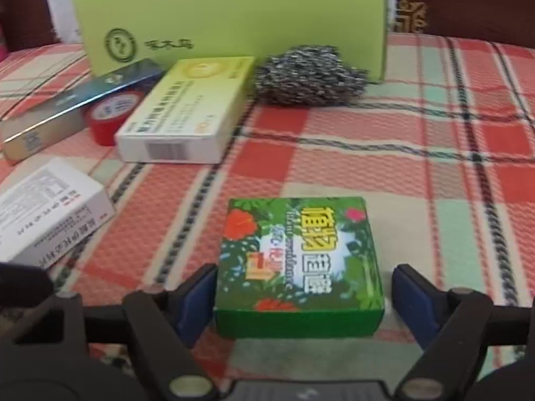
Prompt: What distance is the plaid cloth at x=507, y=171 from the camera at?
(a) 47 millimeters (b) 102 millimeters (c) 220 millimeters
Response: (c)

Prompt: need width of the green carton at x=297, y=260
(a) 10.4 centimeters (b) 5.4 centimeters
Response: (b)

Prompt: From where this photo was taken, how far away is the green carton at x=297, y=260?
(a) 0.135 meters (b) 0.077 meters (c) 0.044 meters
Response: (a)

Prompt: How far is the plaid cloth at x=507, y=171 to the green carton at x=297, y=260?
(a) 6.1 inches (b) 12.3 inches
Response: (a)

